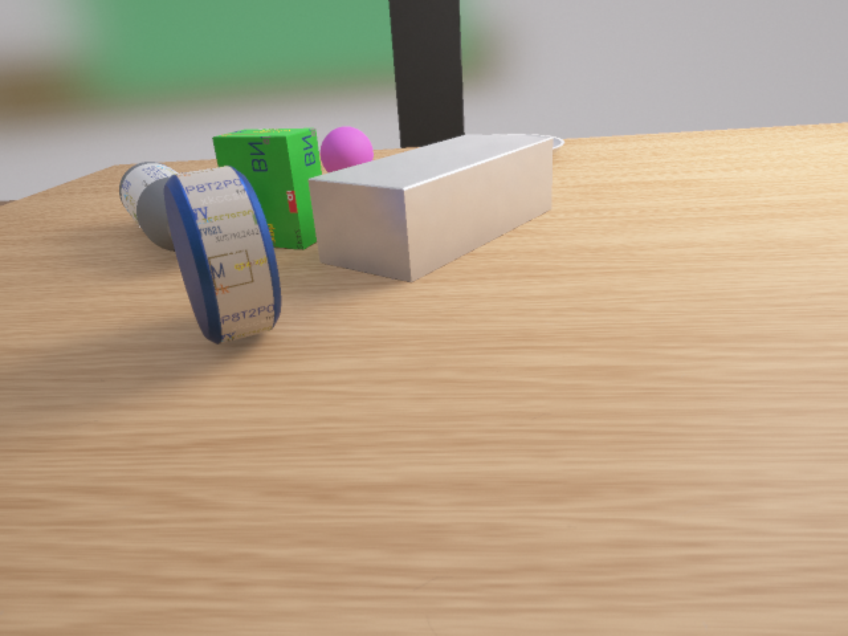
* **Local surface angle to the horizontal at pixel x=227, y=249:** 70°
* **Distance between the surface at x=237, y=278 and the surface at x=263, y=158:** 18.7 centimeters
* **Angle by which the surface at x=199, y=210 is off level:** 43°
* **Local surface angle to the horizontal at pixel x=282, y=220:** 90°
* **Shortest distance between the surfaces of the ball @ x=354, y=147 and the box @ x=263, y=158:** 16.1 centimeters
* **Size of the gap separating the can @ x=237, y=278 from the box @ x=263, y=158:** 9.5 centimeters
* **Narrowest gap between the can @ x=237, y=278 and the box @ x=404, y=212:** 6.8 centimeters
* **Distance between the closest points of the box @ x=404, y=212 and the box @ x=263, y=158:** 3.3 centimeters
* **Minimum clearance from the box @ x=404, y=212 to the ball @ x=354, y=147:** 14.8 centimeters
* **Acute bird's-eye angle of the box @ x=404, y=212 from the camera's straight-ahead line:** 39°
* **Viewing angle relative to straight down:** 66°
